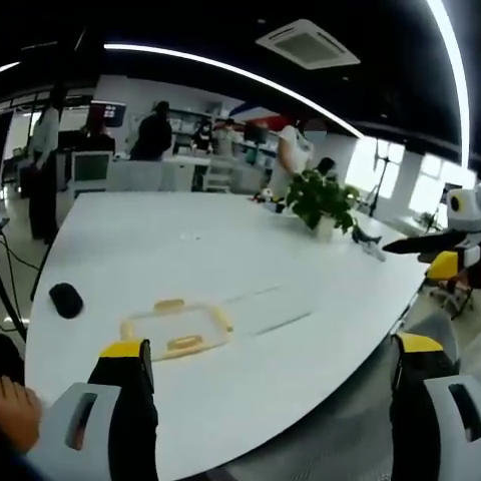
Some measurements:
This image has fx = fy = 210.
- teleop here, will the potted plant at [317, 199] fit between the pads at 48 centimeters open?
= Yes
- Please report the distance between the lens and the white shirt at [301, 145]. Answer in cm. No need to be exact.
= 181
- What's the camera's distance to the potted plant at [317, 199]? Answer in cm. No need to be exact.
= 89
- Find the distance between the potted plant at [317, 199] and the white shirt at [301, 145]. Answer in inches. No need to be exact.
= 45
